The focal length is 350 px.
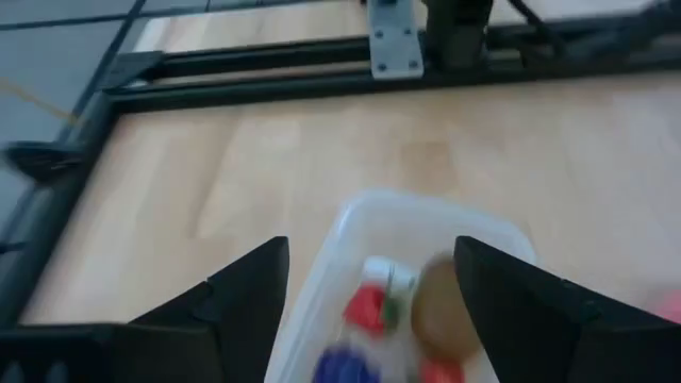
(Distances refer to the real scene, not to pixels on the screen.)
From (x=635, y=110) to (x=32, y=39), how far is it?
2897 millimetres

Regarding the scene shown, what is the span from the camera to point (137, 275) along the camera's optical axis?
0.277m

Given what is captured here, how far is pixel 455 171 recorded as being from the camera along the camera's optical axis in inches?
11.69

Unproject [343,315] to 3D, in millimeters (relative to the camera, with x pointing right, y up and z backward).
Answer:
(0, -78, -223)

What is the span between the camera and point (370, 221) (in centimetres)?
24.3

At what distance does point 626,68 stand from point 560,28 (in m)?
0.073

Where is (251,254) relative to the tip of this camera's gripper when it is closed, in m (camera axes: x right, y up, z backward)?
(-0.034, 0.003, 0.018)

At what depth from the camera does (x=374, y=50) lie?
350 millimetres

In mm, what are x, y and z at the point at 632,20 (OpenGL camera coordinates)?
(256, 154, -301)

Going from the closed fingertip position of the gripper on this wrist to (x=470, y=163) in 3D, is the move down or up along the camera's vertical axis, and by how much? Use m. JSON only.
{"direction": "up", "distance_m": 0.046}

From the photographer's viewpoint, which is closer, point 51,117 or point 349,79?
point 349,79

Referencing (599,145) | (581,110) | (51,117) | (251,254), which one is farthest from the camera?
(51,117)

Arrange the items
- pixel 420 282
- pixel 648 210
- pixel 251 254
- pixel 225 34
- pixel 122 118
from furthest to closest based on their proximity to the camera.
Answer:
1. pixel 225 34
2. pixel 122 118
3. pixel 648 210
4. pixel 420 282
5. pixel 251 254

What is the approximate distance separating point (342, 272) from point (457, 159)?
150 mm

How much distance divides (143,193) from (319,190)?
6.66 inches

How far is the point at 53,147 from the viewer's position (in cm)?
31.9

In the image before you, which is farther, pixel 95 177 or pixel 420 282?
pixel 95 177

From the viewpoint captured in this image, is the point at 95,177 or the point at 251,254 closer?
the point at 251,254

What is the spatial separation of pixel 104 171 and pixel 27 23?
275.4cm

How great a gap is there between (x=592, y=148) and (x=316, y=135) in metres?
0.245

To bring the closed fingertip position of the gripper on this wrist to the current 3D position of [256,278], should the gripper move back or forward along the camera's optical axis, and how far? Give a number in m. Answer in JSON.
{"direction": "back", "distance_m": 0.032}

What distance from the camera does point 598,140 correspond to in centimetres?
29.8

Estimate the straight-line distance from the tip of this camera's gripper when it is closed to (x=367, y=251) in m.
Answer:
0.144

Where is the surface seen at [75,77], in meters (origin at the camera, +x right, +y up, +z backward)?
(-1.437, 0.629, -1.824)

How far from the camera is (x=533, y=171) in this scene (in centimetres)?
28.9

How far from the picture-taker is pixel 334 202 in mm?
294

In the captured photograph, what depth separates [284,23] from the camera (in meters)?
0.435
